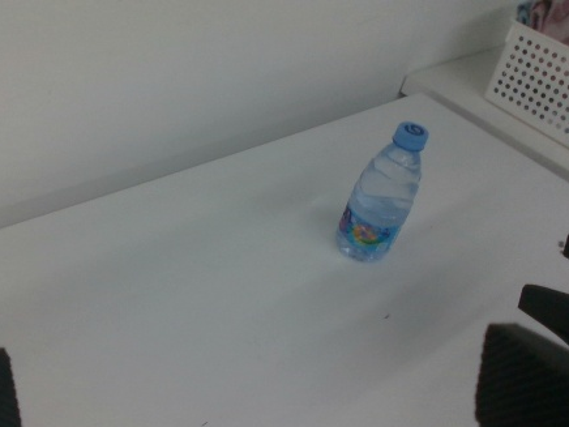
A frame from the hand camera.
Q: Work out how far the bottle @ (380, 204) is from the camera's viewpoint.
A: Somewhere near 614 millimeters.
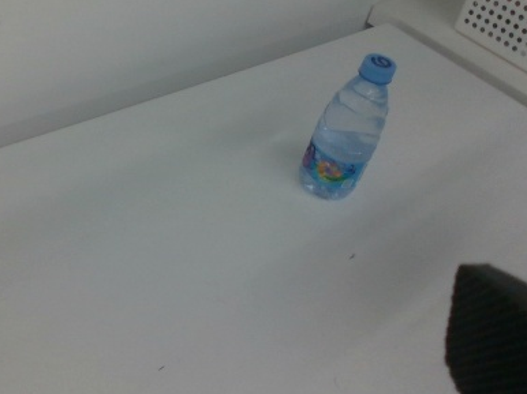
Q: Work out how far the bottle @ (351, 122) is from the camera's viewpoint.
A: Somewhere near 600 millimeters.
